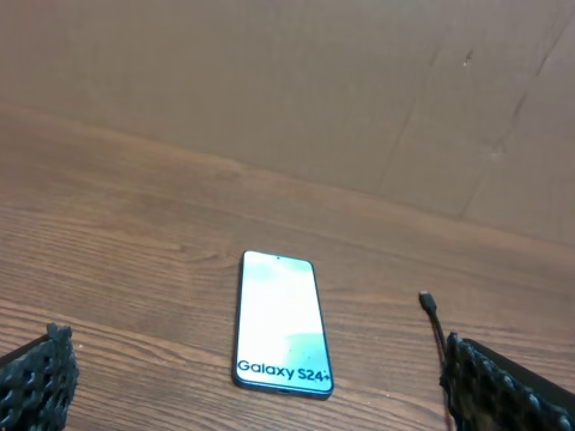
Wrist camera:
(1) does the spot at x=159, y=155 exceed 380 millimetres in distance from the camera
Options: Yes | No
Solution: Yes
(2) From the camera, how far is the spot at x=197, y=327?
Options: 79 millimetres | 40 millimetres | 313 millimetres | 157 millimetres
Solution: 313 millimetres
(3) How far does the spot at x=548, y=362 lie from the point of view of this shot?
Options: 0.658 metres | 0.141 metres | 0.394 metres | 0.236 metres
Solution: 0.394 metres
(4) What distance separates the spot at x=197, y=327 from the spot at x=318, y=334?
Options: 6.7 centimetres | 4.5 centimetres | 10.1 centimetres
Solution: 10.1 centimetres
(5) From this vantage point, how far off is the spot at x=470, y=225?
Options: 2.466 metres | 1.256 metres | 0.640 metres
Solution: 0.640 metres
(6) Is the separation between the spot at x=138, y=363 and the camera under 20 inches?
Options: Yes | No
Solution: Yes
